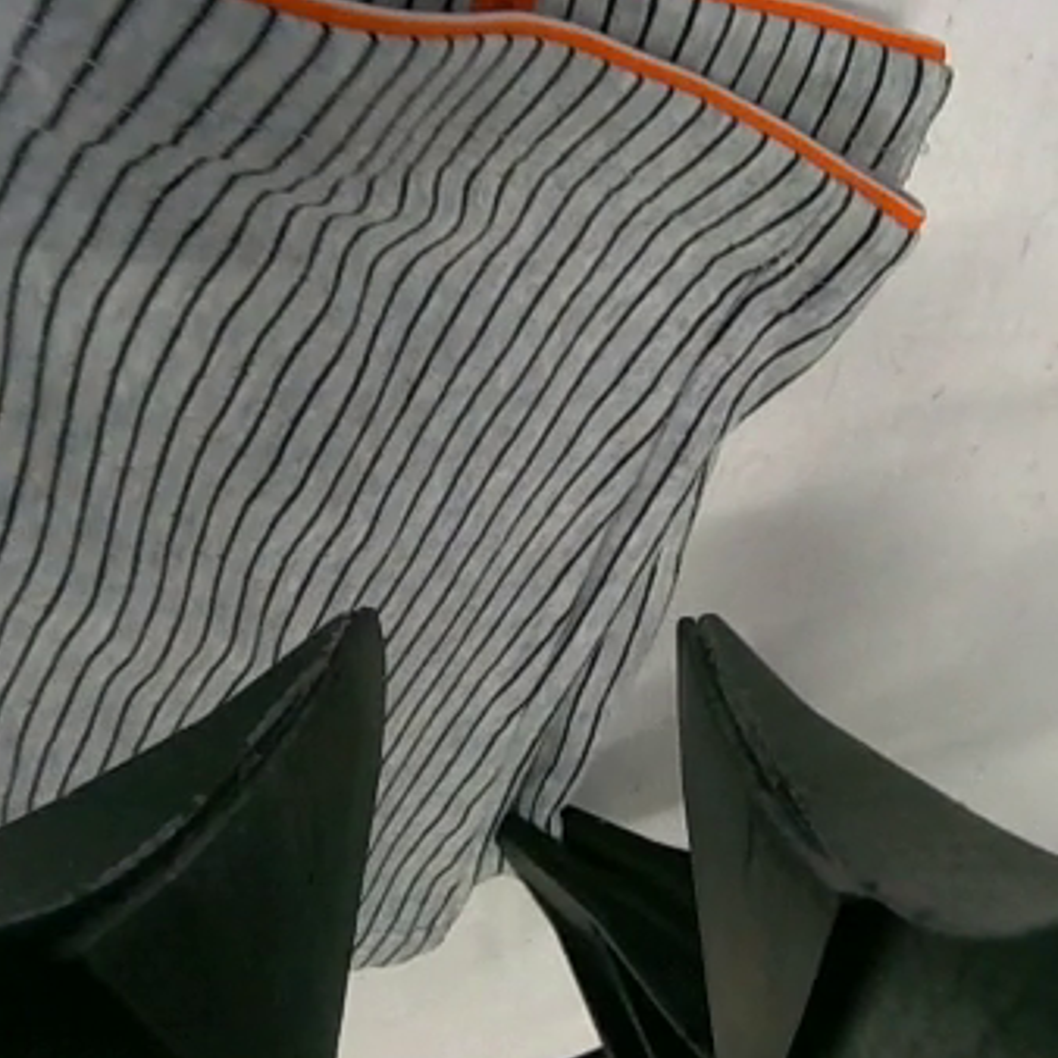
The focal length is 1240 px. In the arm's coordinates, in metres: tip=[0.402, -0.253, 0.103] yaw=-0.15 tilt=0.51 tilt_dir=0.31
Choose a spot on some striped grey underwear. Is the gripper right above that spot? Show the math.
Striped grey underwear: at (355, 236)
Spot straight below the gripper: (336, 328)
Offset right in the picture ≈ 0.005 m
Offset up in the picture ≈ 0.016 m
Picture right, in the arm's axes = (cos(yaw), sin(yaw)) = (cos(-0.15), sin(-0.15)) = (0.989, -0.149)
Picture up, in the arm's axes = (-sin(yaw), cos(yaw)) = (0.149, 0.989)
Move = offset right * picture right + offset up * picture up = 0.005 * (0.989, -0.149) + 0.016 * (0.149, 0.989) = (0.007, 0.015) m
Target = tip + move = (0.402, -0.253) + (0.007, 0.015) = (0.409, -0.238) m
Distance to move = sqrt(0.007^2 + 0.015^2) = 0.017 m
Lined up (within 0.02 m)? 0.017 < 0.02, so yes
